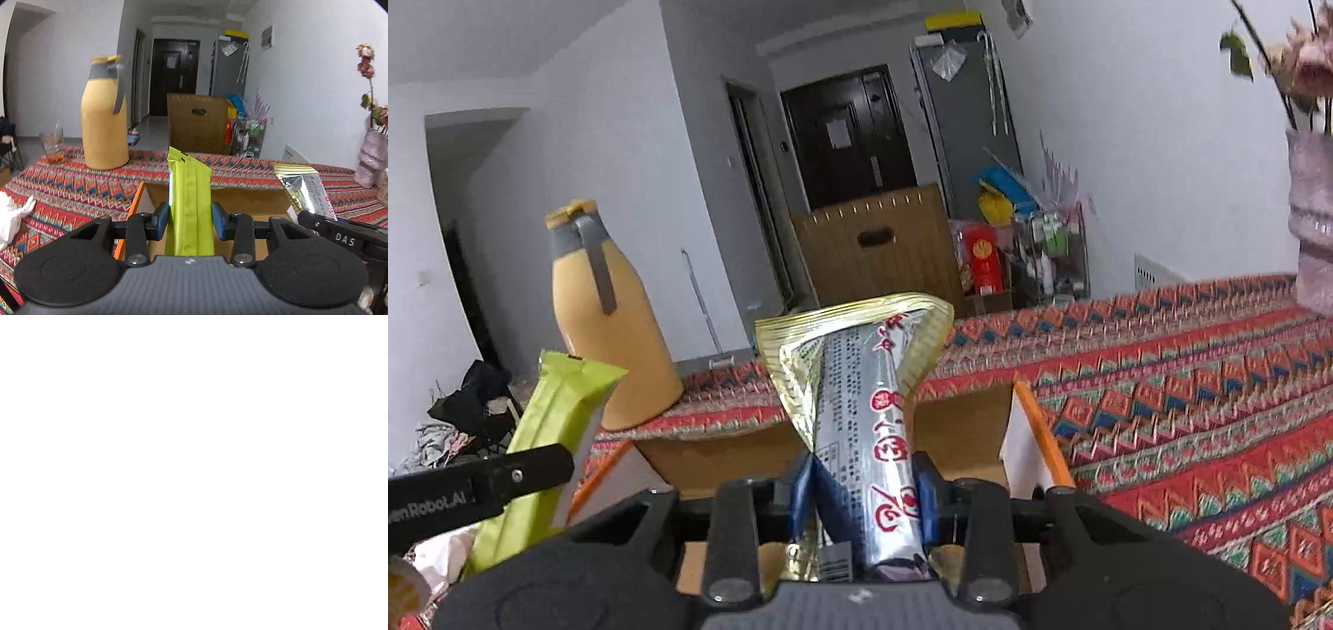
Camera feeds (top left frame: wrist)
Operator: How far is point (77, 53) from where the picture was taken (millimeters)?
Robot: 2008 mm from the camera.
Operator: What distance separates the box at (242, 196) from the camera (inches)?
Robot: 13.1 in from the camera.
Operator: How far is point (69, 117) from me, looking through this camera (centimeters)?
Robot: Close to 244.2 cm.
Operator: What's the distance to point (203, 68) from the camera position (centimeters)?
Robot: Point (203, 68) sits about 423.7 cm away.
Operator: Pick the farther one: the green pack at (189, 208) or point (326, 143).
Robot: Point (326, 143) is further away.
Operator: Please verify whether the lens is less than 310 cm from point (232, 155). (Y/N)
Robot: Y.
